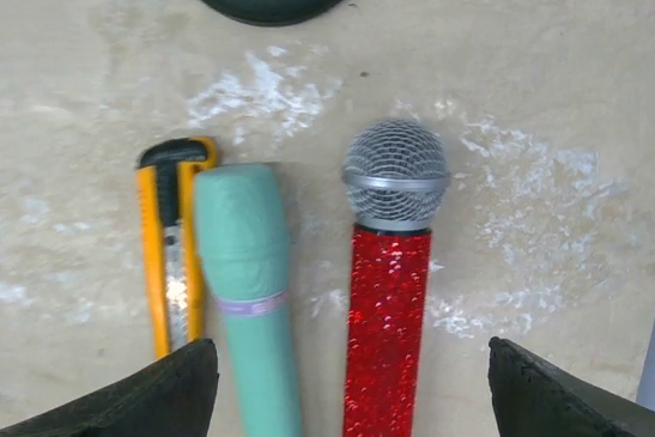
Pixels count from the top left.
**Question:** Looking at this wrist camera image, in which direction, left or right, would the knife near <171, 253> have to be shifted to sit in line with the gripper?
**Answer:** right

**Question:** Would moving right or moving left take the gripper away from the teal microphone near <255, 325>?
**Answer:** right

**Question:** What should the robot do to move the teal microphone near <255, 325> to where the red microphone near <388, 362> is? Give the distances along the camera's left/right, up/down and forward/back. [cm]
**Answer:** 7 right, 2 down, 0 forward

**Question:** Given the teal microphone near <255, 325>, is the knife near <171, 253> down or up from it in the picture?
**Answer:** up

